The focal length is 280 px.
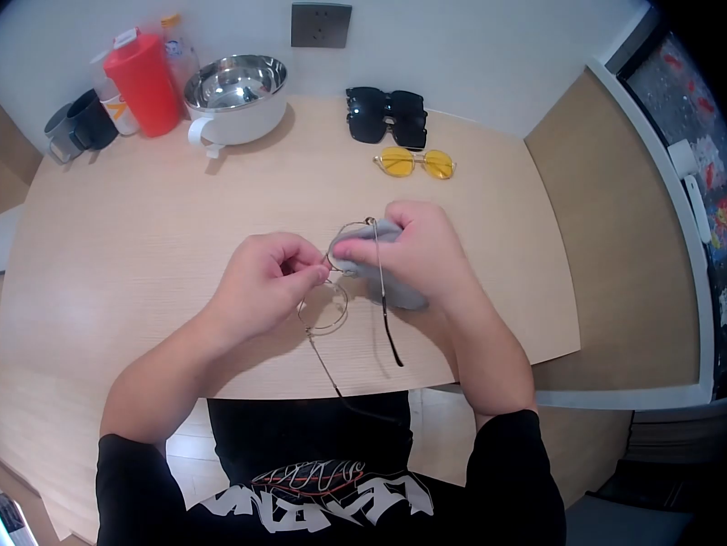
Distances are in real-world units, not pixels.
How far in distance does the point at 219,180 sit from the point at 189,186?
0.152 feet

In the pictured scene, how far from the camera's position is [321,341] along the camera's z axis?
32.4cm

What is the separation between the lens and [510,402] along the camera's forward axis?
0.919ft

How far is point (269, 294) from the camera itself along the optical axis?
21.2cm

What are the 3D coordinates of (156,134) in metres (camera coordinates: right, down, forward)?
(-0.346, -0.251, 0.340)

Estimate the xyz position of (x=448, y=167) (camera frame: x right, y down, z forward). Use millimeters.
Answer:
(149, -180, 442)

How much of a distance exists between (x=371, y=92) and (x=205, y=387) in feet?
1.692

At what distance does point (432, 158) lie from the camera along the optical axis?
0.427 m

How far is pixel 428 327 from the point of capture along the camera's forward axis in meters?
0.357

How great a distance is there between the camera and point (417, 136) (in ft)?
1.480

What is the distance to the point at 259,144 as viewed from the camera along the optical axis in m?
0.382

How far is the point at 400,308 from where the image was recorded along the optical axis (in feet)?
1.161

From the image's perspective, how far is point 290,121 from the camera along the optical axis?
1.328ft

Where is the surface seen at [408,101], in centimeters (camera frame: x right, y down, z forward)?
(9.3, -32.3, 45.2)

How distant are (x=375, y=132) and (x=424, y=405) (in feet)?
3.581

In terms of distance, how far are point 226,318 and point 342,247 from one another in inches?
4.73
